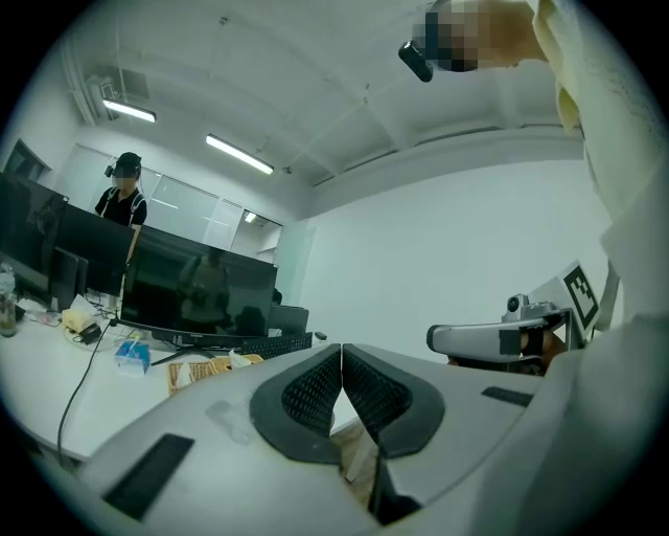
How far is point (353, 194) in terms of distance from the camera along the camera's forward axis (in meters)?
2.525

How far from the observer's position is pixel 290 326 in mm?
852

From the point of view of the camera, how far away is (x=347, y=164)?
2909 mm

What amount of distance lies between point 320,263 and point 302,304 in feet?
2.299

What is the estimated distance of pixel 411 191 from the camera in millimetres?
1687

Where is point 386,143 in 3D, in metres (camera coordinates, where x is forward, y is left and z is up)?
(2.191, -0.832, 2.070)

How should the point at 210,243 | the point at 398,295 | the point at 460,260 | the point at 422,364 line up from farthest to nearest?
the point at 210,243 > the point at 398,295 > the point at 460,260 > the point at 422,364

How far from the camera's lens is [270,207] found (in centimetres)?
307.5

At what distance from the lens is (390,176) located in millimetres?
2083

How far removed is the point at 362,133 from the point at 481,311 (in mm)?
2839

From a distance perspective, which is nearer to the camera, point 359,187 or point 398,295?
point 398,295

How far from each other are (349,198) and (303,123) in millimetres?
1486

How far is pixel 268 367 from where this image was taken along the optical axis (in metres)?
0.070

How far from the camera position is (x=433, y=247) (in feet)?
4.384

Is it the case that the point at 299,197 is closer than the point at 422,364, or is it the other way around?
the point at 422,364

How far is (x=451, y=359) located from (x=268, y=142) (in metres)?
3.569

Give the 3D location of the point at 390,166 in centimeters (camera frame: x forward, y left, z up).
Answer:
(214.0, -83.4, 155.4)
